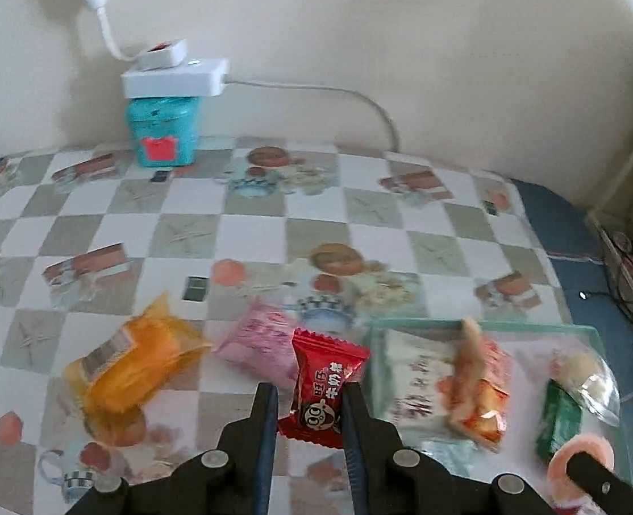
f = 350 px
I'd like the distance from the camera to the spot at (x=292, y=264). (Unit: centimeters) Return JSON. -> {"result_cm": 32.8}
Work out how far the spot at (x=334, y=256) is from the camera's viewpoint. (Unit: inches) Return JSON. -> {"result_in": 13.6}
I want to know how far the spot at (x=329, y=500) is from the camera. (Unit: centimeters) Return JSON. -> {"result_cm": 20.2}
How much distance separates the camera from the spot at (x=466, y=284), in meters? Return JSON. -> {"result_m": 0.351}
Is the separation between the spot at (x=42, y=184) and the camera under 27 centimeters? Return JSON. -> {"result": false}
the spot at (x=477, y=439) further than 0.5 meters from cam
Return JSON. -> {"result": false}
